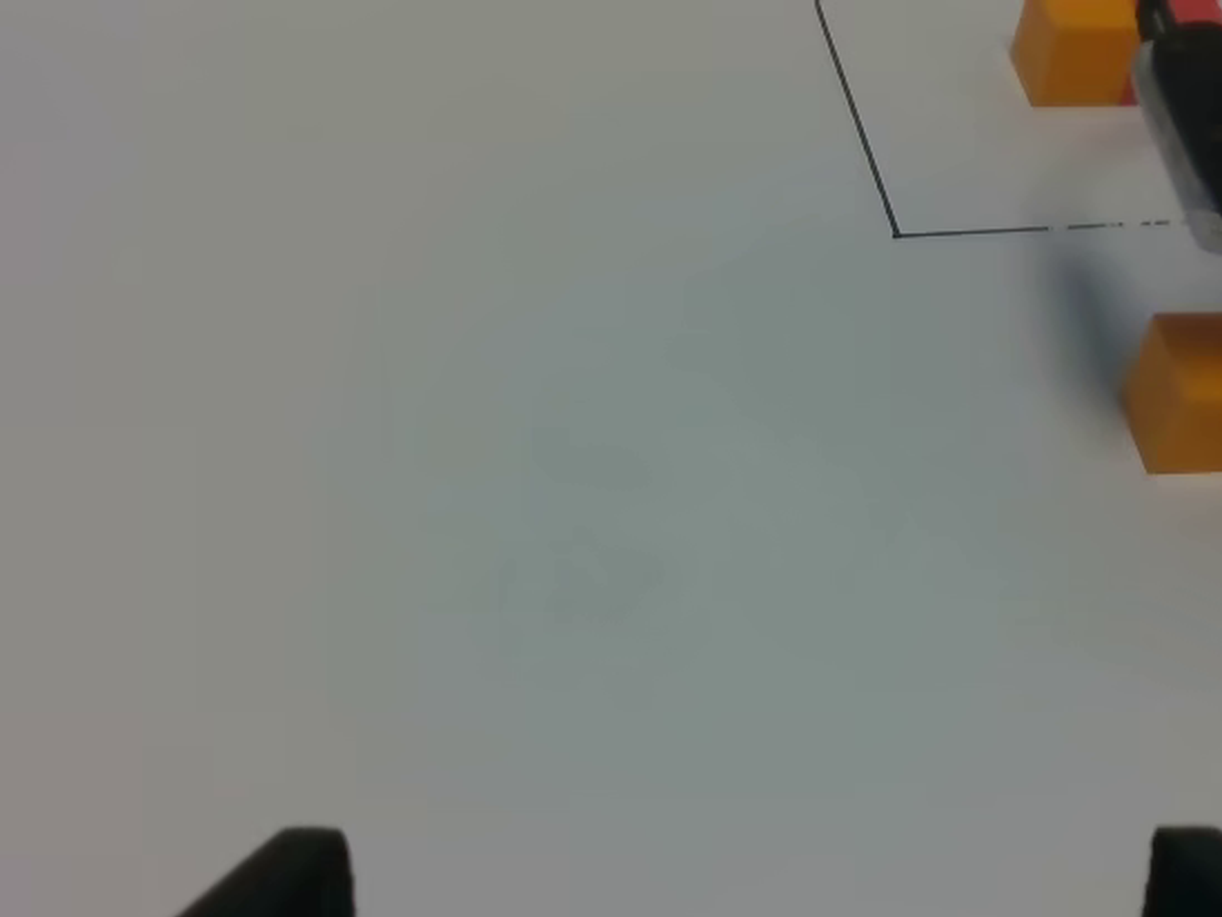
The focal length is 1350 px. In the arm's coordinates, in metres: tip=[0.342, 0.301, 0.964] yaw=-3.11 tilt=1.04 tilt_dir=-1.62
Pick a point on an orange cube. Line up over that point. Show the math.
Orange cube: at (1209, 395)
Spot straight below the gripper: below the picture
Offset right in the picture ≈ 0.187 m
Offset up in the picture ≈ 0.258 m
Picture right, in the arm's axes = (cos(yaw), sin(yaw)) = (cos(-3.11), sin(-3.11)) = (-1.000, -0.032)
Picture up, in the arm's axes = (-sin(yaw), cos(yaw)) = (0.032, -1.000)
Move = offset right × picture right + offset up × picture up = 0.187 × (-1.000, -0.032) + 0.258 × (0.032, -1.000) = (-0.179, -0.264) m
New position = tip + move = (0.342, 0.301) + (-0.179, -0.264) = (0.163, 0.037) m
Distance to move = √((-0.179)² + (-0.264)²) = 0.319 m
Lined up before the move (within 0.02 m)? 0.319 ≥ 0.02, so no
